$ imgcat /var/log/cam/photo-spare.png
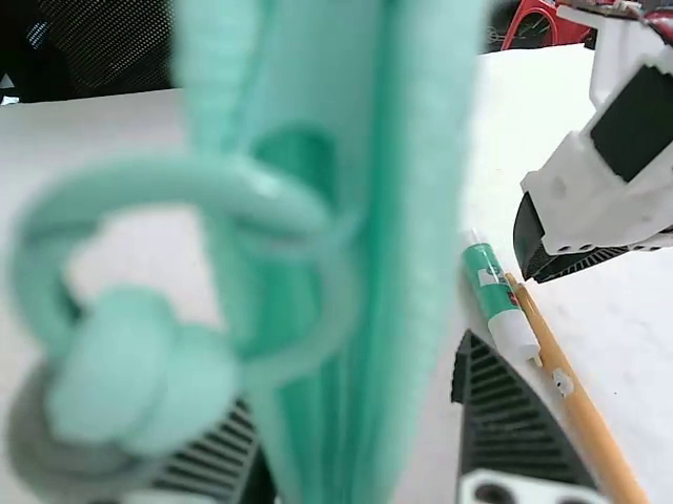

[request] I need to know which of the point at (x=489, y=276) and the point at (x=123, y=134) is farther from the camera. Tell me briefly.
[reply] I think the point at (x=123, y=134).
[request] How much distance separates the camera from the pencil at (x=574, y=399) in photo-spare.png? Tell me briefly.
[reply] It's about 21.1 cm away.
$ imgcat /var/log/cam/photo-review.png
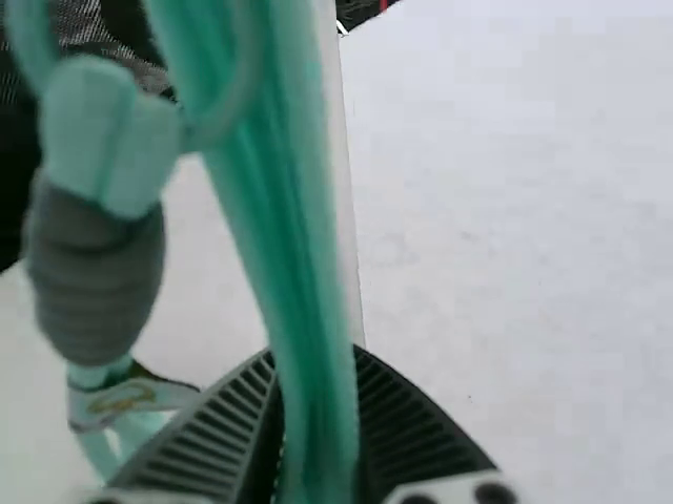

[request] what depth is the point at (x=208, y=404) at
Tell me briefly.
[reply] It's roughly 9.7 cm from the lens.
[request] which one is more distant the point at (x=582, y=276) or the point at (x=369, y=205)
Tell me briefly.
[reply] The point at (x=369, y=205) is the more distant one.
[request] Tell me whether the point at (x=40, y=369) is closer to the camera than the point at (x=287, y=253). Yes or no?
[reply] no
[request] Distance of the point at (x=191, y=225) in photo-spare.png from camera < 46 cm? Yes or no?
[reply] yes
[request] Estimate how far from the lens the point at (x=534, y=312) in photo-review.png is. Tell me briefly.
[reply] 24.5 cm.
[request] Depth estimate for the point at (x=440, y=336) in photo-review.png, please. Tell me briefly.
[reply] Maybe 25.4 cm.
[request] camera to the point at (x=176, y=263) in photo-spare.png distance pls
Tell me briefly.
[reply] Roughly 27.3 cm from the viewpoint.
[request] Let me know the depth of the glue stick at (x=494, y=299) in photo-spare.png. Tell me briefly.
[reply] Roughly 23.6 cm.
